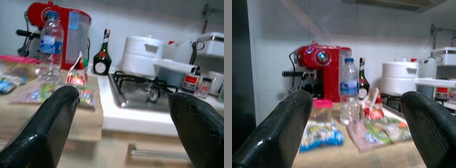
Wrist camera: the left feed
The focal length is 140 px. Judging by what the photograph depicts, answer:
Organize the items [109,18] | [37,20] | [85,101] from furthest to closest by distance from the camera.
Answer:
[109,18]
[37,20]
[85,101]

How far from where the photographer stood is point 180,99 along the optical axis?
86 millimetres

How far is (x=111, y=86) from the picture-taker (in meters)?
0.56

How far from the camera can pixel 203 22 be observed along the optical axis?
0.84 meters

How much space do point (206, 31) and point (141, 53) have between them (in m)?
0.54

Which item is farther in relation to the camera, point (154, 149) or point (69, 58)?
point (69, 58)

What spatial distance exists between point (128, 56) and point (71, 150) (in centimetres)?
44.9

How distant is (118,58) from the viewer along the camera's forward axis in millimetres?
845

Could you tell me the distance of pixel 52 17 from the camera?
15.38 inches

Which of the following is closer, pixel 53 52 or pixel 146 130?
pixel 146 130

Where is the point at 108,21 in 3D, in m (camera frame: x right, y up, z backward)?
(-0.022, 0.346, -0.808)

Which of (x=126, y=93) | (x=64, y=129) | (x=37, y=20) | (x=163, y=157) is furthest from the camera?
(x=37, y=20)

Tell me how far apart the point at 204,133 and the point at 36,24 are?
678 millimetres

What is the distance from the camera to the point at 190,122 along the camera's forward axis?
0.08 meters

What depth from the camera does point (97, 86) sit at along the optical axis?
521mm

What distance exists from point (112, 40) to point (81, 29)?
0.789ft

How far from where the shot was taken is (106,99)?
15.85 inches

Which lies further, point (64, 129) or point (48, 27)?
point (48, 27)

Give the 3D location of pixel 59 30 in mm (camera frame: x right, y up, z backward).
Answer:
(-146, 143, -395)

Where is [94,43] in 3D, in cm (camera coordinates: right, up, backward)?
(-10.3, 22.2, -81.6)

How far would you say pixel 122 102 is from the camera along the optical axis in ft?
1.22

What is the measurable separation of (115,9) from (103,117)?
70.1 centimetres

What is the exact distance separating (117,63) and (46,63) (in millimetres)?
504
